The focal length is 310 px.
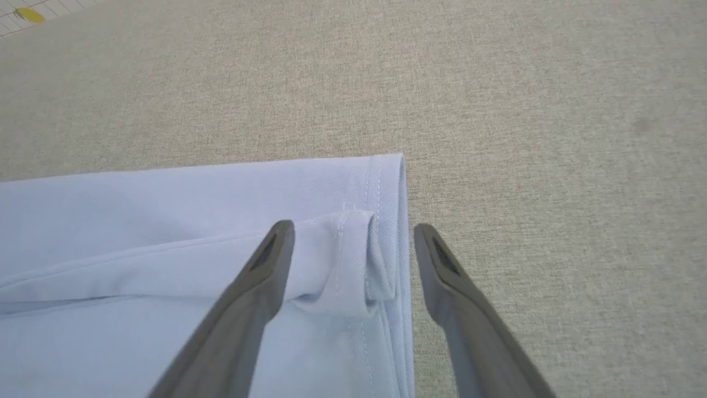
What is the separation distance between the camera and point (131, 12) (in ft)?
0.990

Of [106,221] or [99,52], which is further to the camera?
[99,52]

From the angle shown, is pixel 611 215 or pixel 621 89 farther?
pixel 621 89

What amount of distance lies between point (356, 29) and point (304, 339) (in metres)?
0.212

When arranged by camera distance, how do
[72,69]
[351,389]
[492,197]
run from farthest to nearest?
[72,69]
[492,197]
[351,389]

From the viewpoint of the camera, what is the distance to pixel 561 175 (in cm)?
16.3

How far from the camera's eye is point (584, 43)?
0.197 meters

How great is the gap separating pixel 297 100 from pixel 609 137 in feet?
0.603

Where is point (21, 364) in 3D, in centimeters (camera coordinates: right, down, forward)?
(-20.1, 10.0, 16.8)

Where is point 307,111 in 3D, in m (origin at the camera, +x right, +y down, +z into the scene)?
(-0.030, -0.057, 0.202)

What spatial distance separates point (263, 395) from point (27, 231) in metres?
0.202

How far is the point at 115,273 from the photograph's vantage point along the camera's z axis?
0.556 ft

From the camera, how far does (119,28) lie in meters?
0.291

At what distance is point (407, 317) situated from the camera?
0.146 meters

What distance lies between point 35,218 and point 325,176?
8.19 inches

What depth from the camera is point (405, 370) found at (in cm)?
13.8

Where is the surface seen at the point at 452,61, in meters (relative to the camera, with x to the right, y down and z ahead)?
(0.064, -0.090, 0.203)

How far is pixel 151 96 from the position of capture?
23.3cm

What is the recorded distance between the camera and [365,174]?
6.71 inches

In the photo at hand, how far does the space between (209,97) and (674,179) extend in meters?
0.286

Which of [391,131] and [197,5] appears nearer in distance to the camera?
[391,131]

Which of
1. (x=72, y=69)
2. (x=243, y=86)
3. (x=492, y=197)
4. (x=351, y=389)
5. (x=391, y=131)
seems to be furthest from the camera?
(x=72, y=69)

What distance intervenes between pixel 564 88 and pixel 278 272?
0.642ft
